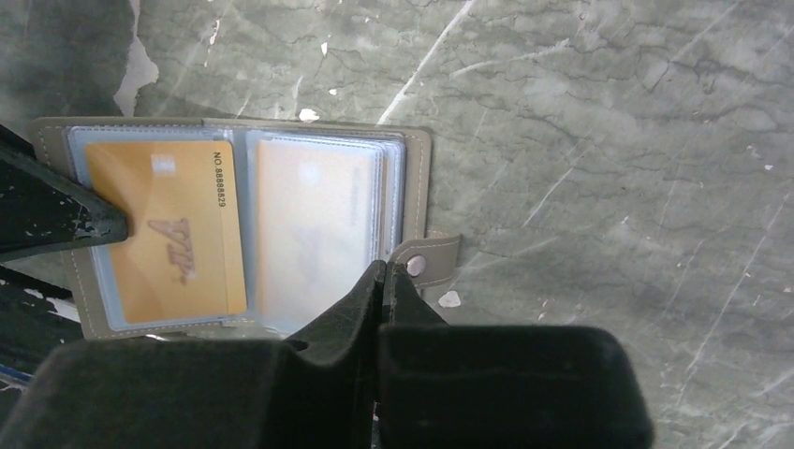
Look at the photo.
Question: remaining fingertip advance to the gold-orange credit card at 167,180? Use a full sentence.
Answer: Counting only the direction the gripper points, the gold-orange credit card at 167,180 is ahead of the jaw tips by 4.0 centimeters.

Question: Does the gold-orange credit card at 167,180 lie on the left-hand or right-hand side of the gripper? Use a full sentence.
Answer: Relative to the end effector, the gold-orange credit card at 167,180 falls on the left.

